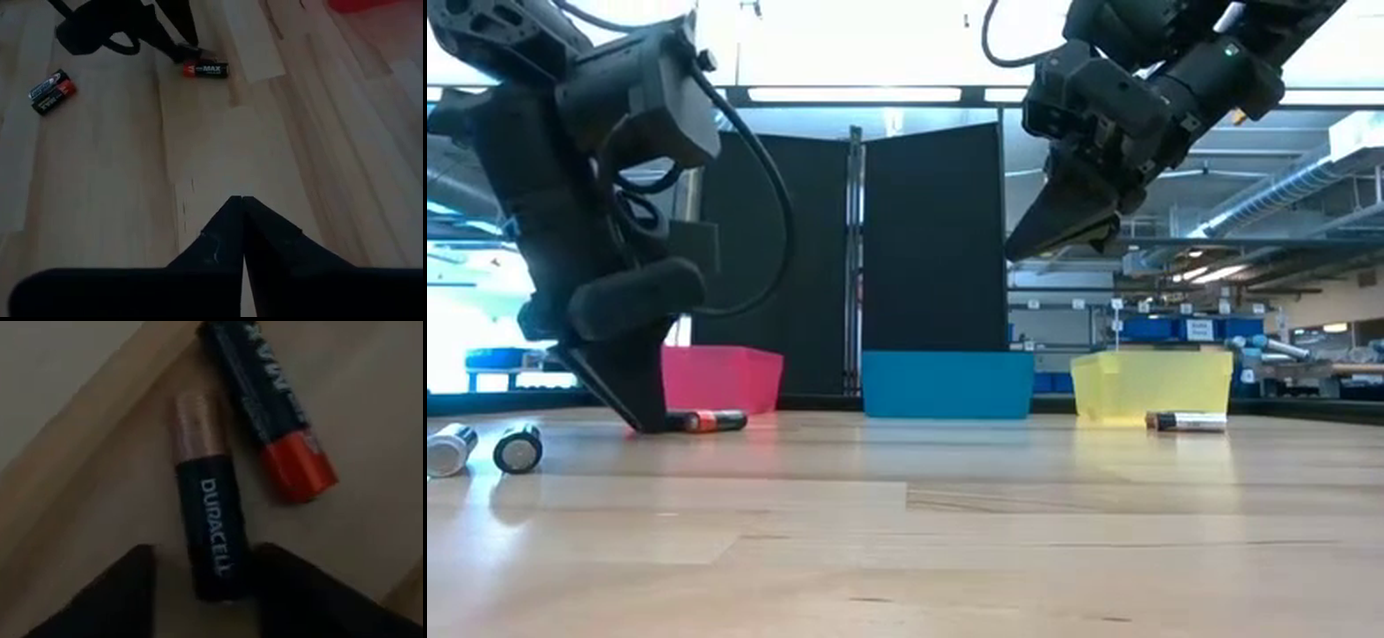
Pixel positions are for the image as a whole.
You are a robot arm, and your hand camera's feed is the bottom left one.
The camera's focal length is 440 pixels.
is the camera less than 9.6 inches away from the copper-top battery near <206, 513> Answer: yes
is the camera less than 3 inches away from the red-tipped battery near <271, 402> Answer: no
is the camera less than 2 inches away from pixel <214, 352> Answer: no
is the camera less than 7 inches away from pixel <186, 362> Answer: yes
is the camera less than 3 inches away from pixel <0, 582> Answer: no
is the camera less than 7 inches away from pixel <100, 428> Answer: yes
